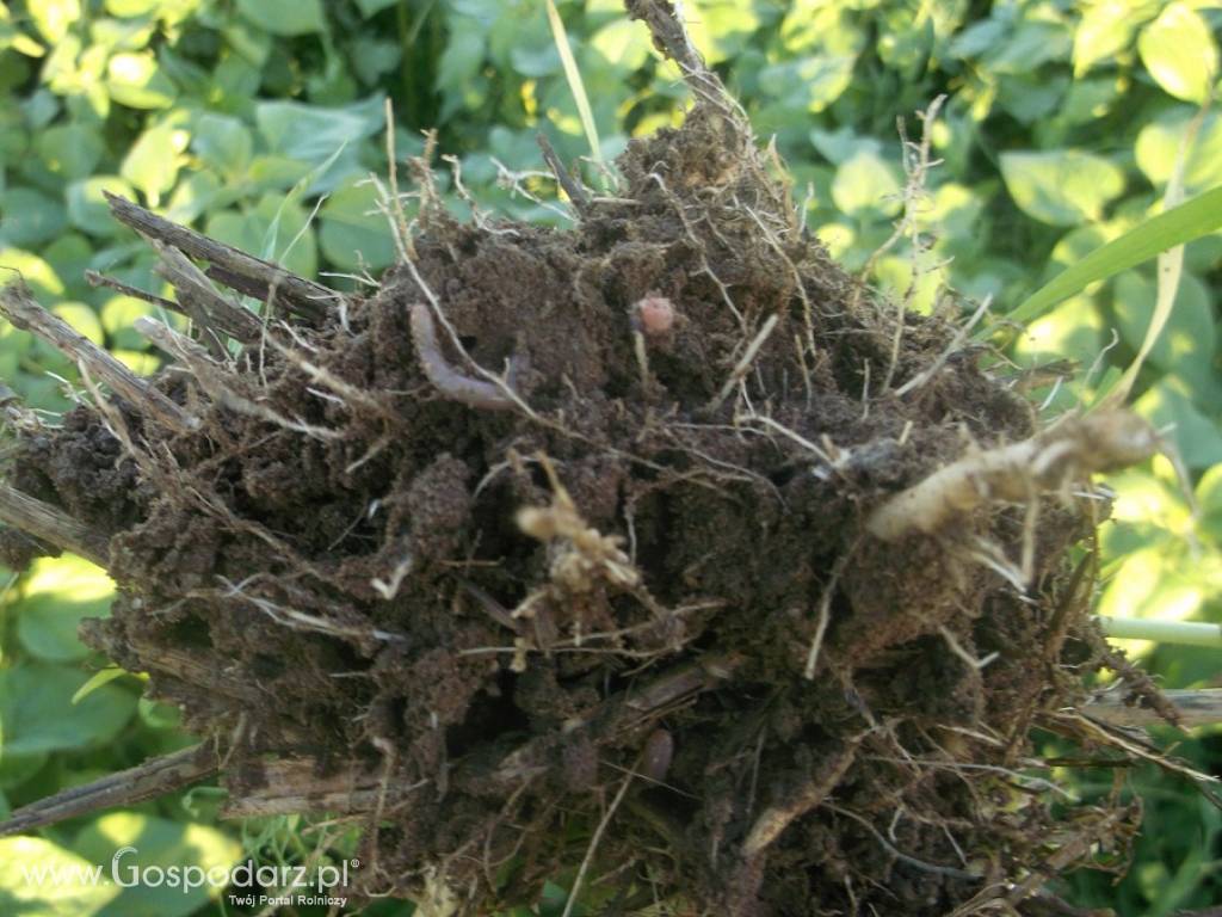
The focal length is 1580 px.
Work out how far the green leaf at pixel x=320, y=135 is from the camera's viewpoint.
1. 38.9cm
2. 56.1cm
2. 56.1cm
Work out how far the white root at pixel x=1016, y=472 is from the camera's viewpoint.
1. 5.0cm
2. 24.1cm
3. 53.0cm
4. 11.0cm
2. 24.1cm
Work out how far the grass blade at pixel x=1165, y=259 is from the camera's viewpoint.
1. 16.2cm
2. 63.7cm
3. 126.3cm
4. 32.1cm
4. 32.1cm
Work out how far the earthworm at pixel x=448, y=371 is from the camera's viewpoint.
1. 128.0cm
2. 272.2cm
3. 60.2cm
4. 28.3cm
4. 28.3cm
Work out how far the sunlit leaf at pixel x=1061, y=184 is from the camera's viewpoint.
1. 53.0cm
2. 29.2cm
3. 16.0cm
1. 53.0cm
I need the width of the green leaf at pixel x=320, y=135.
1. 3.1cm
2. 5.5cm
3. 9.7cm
1. 3.1cm
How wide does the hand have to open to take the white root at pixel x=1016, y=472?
0.9cm
